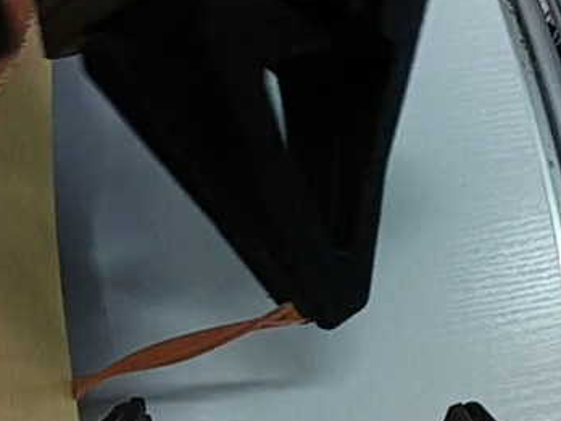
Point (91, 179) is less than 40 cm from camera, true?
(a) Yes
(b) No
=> a
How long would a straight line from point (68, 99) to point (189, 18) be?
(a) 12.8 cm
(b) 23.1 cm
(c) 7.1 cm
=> b
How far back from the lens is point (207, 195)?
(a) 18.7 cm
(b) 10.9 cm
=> b
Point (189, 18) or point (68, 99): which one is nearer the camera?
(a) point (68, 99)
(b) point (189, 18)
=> b
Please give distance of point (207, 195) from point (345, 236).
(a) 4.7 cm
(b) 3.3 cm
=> b
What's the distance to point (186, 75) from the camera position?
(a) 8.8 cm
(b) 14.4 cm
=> a
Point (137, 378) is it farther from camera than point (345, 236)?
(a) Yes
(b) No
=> a
